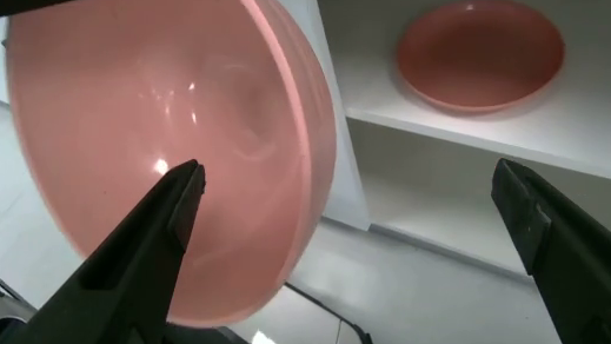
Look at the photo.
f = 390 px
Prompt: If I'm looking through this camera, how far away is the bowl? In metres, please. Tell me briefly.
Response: It's roughly 0.171 meters from the lens.

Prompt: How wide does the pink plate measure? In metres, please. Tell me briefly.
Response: Around 0.164 meters, I'd say.

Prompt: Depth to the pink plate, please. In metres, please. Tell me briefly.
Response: About 0.422 meters from the camera.

